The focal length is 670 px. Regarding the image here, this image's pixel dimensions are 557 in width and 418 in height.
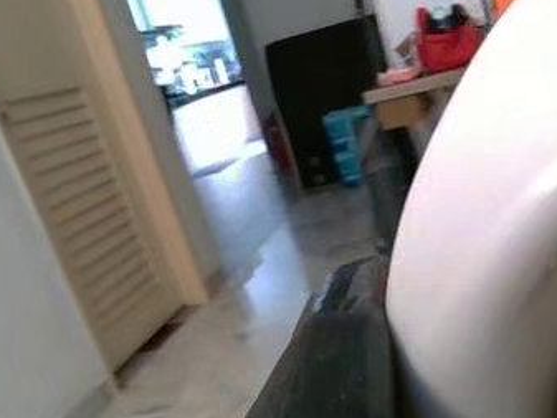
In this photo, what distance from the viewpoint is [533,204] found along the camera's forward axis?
5.7 centimetres

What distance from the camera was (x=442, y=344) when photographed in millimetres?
65

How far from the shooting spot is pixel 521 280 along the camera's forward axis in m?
0.059

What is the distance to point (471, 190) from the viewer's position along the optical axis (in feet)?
0.202

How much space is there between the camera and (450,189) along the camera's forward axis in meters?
0.064

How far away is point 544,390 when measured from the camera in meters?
0.066

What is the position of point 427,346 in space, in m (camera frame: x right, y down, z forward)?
(0.015, 0.014, 0.066)

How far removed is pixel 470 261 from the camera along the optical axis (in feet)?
0.200

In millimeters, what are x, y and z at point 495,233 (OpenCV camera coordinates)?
(20, 2, 59)

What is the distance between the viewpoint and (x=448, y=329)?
0.209ft

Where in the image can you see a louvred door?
(99, 248)
